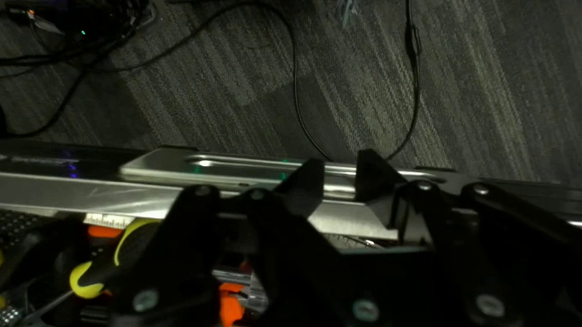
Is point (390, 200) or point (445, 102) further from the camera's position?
point (445, 102)

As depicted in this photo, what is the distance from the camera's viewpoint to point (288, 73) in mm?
1179

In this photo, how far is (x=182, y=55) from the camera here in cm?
119.3

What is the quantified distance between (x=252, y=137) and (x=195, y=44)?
0.384 meters

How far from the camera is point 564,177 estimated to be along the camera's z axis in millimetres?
1237

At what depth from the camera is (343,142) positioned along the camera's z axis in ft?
4.063

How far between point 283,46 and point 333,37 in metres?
0.177

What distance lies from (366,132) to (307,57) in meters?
0.343

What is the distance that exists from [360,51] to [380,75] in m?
0.110

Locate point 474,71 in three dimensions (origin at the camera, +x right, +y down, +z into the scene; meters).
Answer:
(0.639, -0.328, 1.175)

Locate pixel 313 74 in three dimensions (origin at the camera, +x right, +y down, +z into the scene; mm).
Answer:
(72, -324, 1194)

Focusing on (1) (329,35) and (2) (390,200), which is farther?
(1) (329,35)

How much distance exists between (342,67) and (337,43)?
0.082m

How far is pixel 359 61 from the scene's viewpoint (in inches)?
46.32

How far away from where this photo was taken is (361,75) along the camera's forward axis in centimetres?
118.6

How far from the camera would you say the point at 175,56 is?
119.6 cm

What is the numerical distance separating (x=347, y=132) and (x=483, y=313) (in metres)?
1.185

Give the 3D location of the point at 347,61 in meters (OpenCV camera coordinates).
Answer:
(0.192, -0.365, 1.179)

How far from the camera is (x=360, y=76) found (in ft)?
3.897

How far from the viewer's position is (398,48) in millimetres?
1162

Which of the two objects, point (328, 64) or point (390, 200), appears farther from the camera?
point (328, 64)
